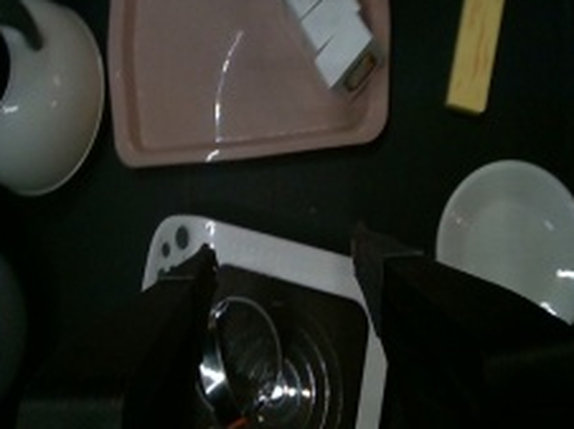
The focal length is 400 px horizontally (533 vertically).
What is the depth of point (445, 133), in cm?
24.7
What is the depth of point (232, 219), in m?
0.27
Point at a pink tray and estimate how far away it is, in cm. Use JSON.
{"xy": [206, 59], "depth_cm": 27.3}
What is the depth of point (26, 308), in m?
0.29
